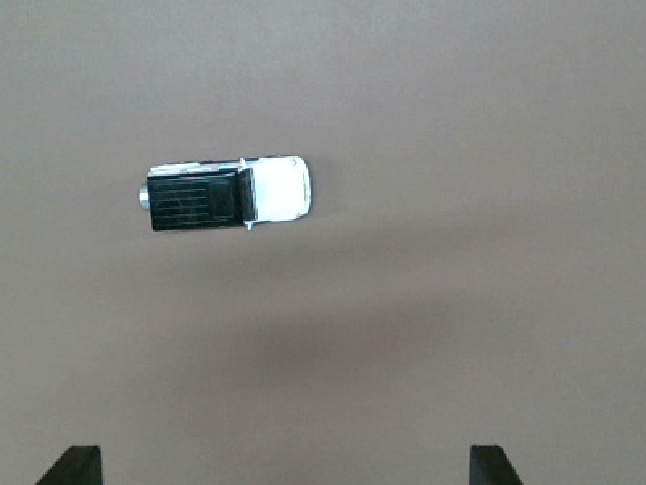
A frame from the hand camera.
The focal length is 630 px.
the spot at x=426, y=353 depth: 21.5 inches
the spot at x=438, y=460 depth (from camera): 22.3 inches
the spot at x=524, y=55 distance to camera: 19.3 inches
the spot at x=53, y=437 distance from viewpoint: 22.2 inches
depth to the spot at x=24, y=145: 19.9 inches
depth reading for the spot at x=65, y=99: 19.6 inches
